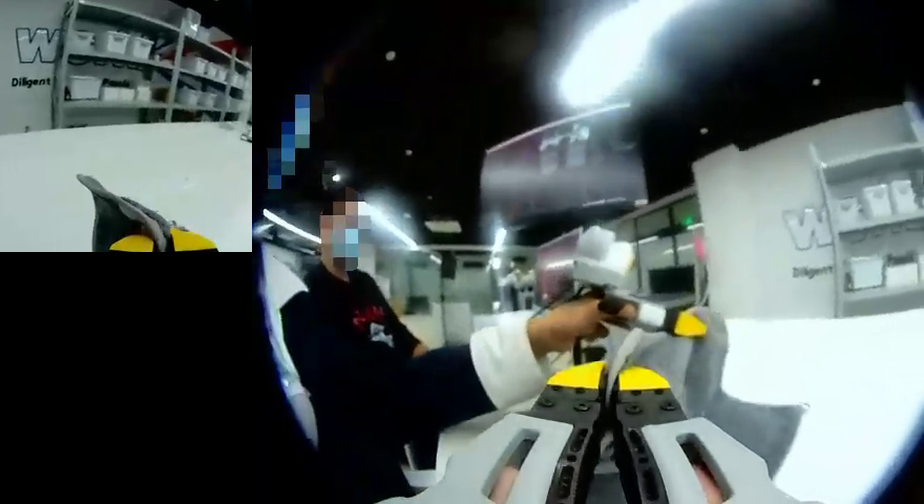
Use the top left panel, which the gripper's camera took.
Q: Give me the direct distance from the white table at 14,201 to the point at 39,192. Answer in m. Leave out the unit.
A: 0.07
Q: Give me the direct distance from the point at 244,73 to the point at 169,57. Answer in m. Leave out the unit.
A: 2.56
Q: Give me the direct distance from the point at 156,146 to the point at 176,38. Answer in m. Leave out the unit.
A: 2.57
Q: Give me the direct distance from the point at 217,109 to the point at 211,226. Answer in m. Leave out the unit.
A: 3.33
Q: Depth estimate for the white table at 14,201, please. Answer in m. Leave out the unit.
A: 0.34
